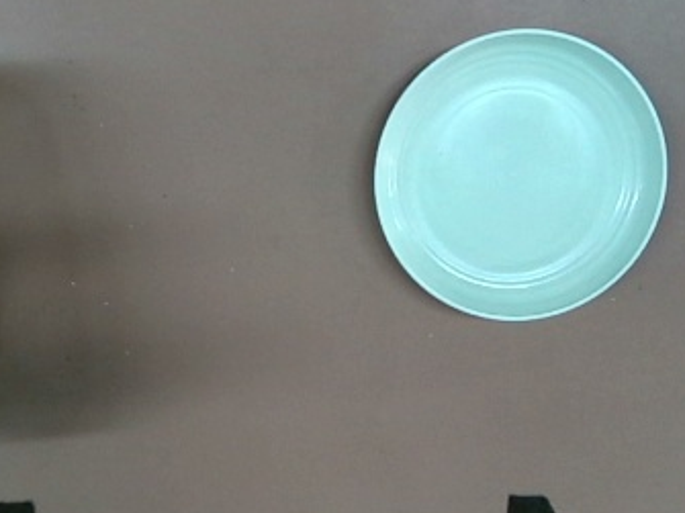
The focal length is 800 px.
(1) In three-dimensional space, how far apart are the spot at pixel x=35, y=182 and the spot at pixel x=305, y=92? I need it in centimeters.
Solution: 20.1 cm
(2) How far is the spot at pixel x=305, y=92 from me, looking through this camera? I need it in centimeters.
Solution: 54.3 cm
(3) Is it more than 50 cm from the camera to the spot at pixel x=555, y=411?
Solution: Yes
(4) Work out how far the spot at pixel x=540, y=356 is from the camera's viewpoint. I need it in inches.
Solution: 23.3 in
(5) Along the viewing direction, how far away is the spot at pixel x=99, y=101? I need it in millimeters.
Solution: 540 mm
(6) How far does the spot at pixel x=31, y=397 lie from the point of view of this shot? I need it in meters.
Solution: 0.590 m
